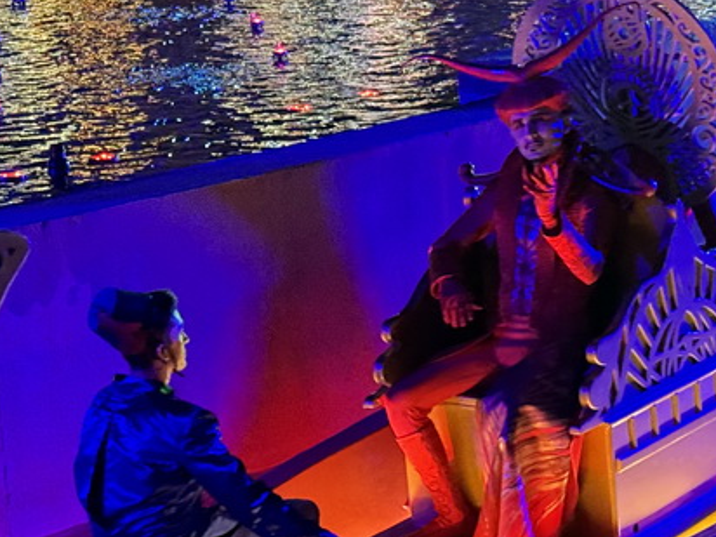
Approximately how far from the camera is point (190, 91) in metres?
7.83

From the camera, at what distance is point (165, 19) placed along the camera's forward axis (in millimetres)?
9851

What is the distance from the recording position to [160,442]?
3711 mm

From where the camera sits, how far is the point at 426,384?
4338 mm

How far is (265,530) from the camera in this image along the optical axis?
3.88 meters

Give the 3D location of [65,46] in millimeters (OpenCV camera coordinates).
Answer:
(-1339, -1018, 9143)

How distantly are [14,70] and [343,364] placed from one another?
347 centimetres

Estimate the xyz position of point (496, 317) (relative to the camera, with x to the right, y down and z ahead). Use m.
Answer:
(0.31, 0.11, 4.37)

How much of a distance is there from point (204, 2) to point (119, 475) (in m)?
6.91

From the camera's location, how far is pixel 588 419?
4.14 metres

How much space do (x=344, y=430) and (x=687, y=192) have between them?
1170mm

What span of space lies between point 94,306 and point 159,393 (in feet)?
0.67

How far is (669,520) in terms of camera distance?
4.36 meters

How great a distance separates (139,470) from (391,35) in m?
5.23

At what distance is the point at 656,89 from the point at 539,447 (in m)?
0.95

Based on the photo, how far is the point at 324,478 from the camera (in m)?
4.78

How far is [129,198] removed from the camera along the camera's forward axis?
16.3ft

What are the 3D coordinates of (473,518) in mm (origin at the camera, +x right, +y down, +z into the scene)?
(264, 571, 4501)
